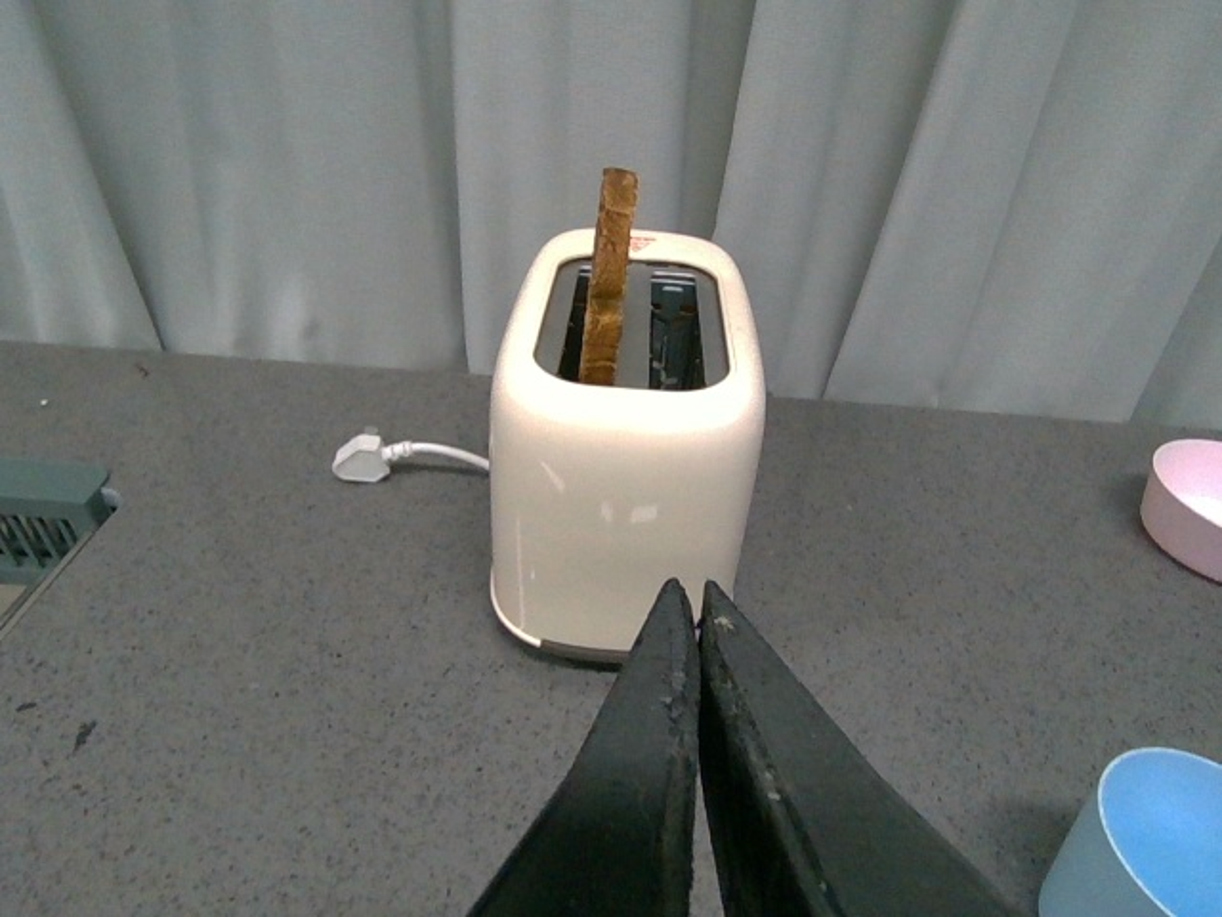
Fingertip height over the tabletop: 25.3 centimetres
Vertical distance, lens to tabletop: 32.8 centimetres
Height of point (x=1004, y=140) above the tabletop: 22.0 centimetres
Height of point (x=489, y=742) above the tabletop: 0.0 centimetres
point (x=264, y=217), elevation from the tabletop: 12.2 centimetres
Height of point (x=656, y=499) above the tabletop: 12.0 centimetres
